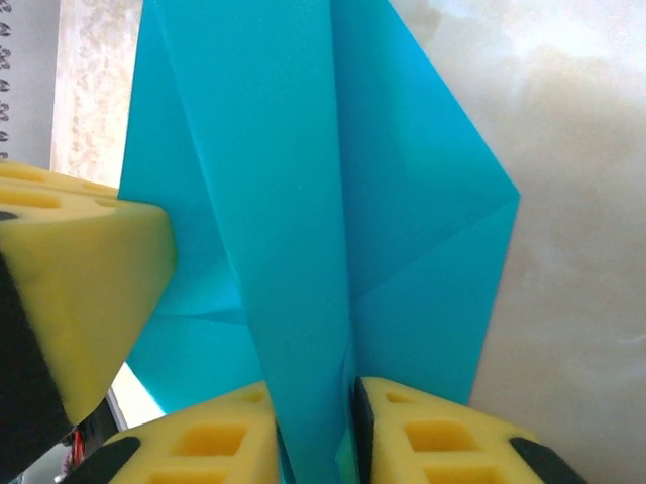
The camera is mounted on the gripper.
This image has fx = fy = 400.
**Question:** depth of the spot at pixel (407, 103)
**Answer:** about 3.3 in

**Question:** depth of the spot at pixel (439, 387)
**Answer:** about 3.3 in

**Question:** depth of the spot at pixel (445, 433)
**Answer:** about 2.8 in

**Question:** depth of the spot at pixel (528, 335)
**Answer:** about 2.9 in

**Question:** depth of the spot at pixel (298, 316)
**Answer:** about 3.0 in

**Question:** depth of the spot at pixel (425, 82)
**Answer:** about 3.2 in

